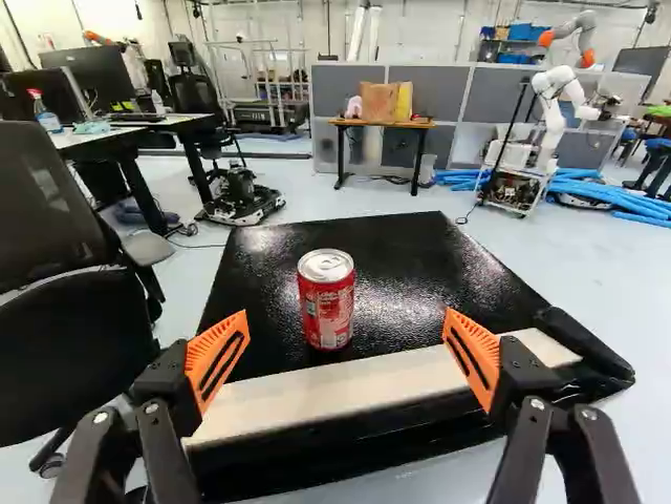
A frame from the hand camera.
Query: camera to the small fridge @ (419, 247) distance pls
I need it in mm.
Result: ~460 mm
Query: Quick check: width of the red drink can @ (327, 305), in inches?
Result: ~2.1 in
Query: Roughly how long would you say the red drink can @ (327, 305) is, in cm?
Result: ~11.2 cm
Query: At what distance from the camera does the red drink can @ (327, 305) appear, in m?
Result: ~0.238 m
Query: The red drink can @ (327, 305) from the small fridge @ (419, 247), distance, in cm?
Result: ~27.9 cm
